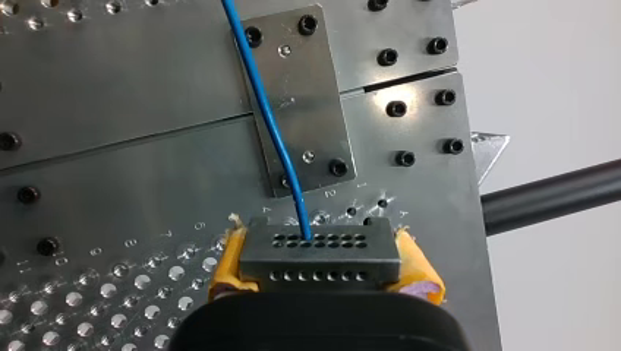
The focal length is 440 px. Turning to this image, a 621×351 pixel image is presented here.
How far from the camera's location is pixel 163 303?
264 mm

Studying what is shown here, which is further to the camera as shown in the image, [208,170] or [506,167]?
[506,167]

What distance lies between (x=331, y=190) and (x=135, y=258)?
121mm

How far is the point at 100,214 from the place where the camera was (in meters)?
0.250

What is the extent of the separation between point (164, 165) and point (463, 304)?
20.6 cm

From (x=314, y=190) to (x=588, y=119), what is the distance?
214mm

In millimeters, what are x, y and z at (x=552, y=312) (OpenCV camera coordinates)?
(181, 94, 334)

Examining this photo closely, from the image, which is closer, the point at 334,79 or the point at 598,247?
the point at 334,79

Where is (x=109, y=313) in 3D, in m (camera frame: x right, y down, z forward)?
(-0.120, 0.074, 0.261)

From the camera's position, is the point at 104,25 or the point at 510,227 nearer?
the point at 104,25

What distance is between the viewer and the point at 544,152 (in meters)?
0.320

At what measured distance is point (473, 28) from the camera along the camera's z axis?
0.960 feet

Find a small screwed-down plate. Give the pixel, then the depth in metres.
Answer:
(306, 94), 0.247 metres

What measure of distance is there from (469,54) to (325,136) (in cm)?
12.2

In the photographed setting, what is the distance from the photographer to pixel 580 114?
1.048 feet

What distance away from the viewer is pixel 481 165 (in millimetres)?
289

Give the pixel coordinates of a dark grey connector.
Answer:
(320, 258)

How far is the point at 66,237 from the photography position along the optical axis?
25.0 cm

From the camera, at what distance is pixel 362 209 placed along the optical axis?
268mm
